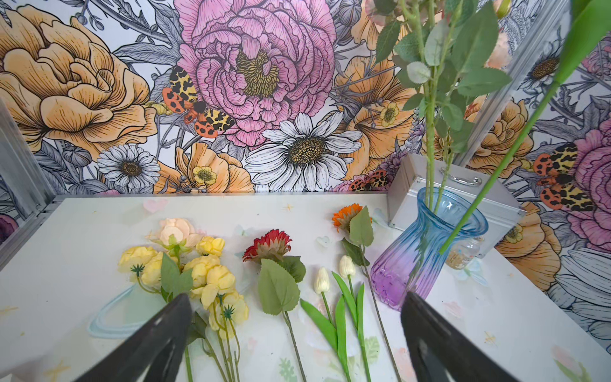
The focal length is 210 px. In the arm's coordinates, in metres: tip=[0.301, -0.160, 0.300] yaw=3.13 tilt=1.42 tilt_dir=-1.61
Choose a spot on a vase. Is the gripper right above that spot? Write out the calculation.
Vase: pixel (406, 269)
Spot straight below the gripper: below the picture
Offset right in the picture ≈ 0.230 m
Offset up in the picture ≈ 0.182 m
Picture right, in the arm's axes = (cos(yaw), sin(yaw)) = (cos(3.13), sin(3.13)) = (-1.000, 0.012)
Picture up, in the arm's axes = (-sin(yaw), cos(yaw)) = (-0.012, -1.000)
Move = offset right × picture right + offset up × picture up = 0.230 × (-1.000, 0.012) + 0.182 × (-0.012, -1.000) = (-0.232, -0.179) m
Target = tip + move = (0.301, -0.160) + (-0.232, -0.179) = (0.069, -0.339) m
Length of the move = √((-0.232)² + (-0.179)²) = 0.293 m
Lined up (within 0.02 m)? 0.293 ≥ 0.02, so no
